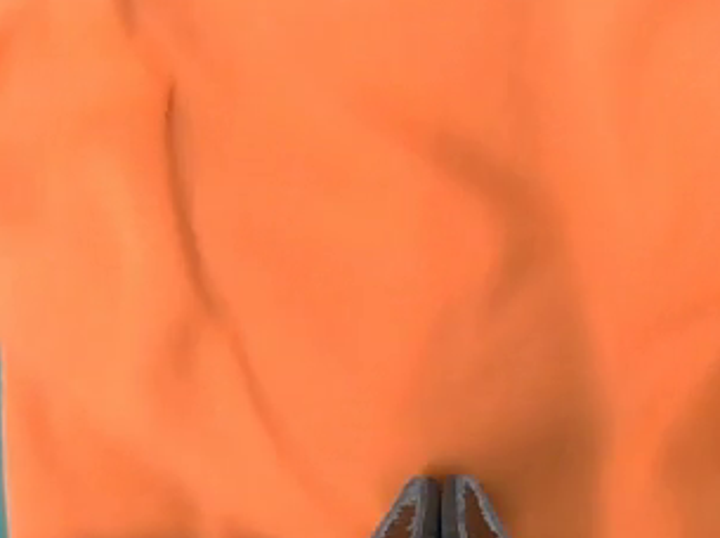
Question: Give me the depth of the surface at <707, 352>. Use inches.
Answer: 5.8 in

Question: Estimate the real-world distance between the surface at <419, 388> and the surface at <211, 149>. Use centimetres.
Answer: 5.1 cm

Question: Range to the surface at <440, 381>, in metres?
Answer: 0.143 m

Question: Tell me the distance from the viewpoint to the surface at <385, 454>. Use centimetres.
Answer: 14.7 cm

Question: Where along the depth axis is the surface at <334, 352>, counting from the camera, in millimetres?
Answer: 148 mm

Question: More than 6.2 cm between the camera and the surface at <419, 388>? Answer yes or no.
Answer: Yes

